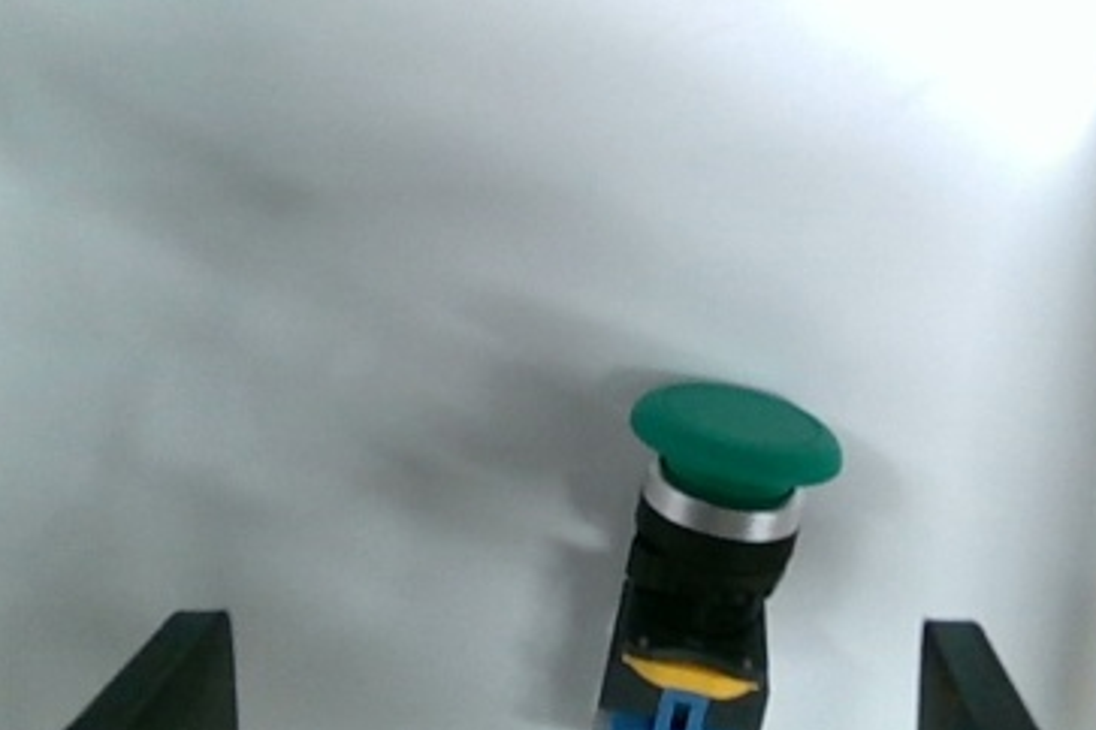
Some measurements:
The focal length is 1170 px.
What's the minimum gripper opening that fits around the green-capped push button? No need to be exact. about 4cm
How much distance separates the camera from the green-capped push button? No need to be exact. about 21cm
